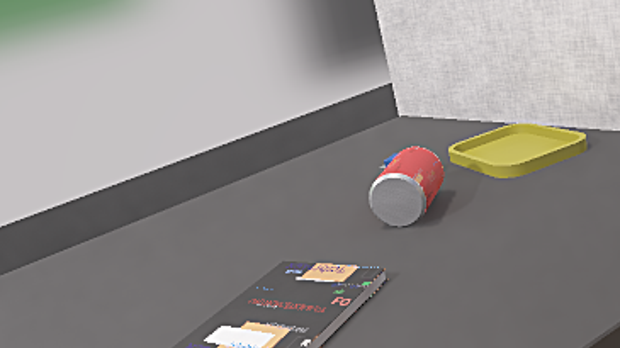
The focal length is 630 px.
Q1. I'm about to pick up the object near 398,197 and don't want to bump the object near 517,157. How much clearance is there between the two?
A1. approx. 7.6 centimeters

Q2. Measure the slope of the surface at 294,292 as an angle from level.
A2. approx. 0°

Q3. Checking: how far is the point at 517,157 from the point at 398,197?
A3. approx. 25.4 centimeters

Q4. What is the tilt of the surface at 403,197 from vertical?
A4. approx. 0°

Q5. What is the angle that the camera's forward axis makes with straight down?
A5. approx. 74°

